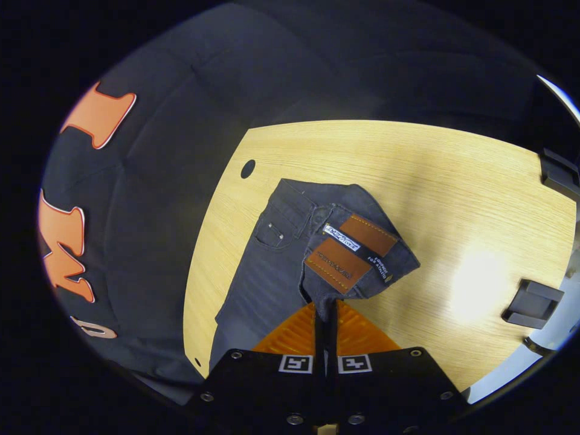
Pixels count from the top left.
Q: Estimate how far from the lens the light wooden table @ [417, 163] is.
A: 168 millimeters
Q: the depth at pixel [426, 148]?
A: 163 millimeters
Q: How far does pixel [425, 151] lie from the point of view of this shot?
A: 164 millimeters
Q: Tell me which of pixel [365, 124] and pixel [235, 87] sits nearer to the lens.
A: Pixel [365, 124]
Q: Does pixel [273, 206] or pixel [234, 265] sit farther from the camera?
A: Pixel [234, 265]
Q: please estimate depth for pixel [258, 144]
A: 427 millimeters
Q: If I drew a straight line from the light wooden table @ [417, 163] to pixel [426, 148], how long would it be?
A: 25 millimeters
